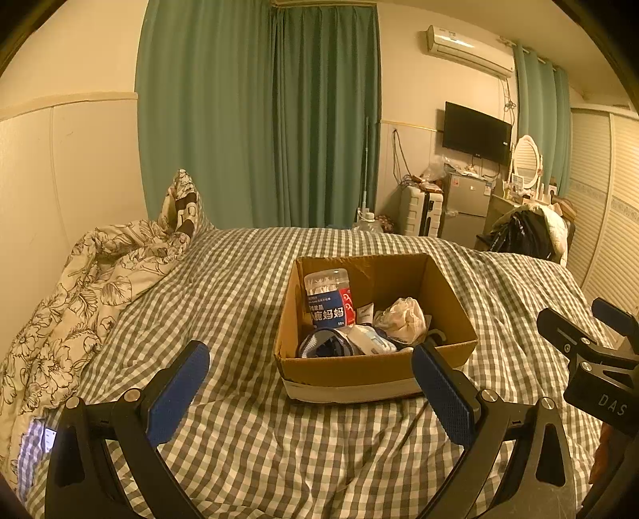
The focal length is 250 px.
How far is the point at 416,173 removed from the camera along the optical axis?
181.0 cm

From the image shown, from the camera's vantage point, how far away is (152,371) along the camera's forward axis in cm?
26.9

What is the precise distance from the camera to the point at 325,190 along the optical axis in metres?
2.058

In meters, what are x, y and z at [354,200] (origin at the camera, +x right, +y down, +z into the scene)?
(0.389, -0.636, 2.061)

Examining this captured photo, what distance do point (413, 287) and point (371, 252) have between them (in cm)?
18.2

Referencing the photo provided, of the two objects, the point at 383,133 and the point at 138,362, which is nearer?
the point at 138,362

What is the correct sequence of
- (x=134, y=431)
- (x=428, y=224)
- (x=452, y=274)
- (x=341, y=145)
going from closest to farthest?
1. (x=134, y=431)
2. (x=452, y=274)
3. (x=428, y=224)
4. (x=341, y=145)

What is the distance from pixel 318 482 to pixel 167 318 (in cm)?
32.1

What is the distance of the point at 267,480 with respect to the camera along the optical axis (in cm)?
18.4

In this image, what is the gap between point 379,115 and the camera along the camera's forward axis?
5.431ft

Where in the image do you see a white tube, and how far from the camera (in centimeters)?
(365, 314), 37.1 centimeters

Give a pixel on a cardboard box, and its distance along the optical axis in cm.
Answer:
(360, 371), 21.4 cm

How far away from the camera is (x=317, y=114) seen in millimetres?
1696

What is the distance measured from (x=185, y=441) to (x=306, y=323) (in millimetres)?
241

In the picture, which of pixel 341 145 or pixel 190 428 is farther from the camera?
pixel 341 145

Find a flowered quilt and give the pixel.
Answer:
(80, 279)

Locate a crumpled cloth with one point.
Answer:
(403, 319)

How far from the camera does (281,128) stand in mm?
1779

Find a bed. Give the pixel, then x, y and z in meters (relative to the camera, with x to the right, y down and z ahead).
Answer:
[240, 399], at (-0.086, 0.156, 0.266)

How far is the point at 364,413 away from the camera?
251 mm

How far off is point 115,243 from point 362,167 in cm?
194.5

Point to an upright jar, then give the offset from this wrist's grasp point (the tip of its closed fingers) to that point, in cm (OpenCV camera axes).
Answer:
(330, 297), offset (2.5, -0.4, 17.8)

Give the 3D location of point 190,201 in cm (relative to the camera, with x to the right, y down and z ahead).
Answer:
(-27.8, -16.8, 50.8)
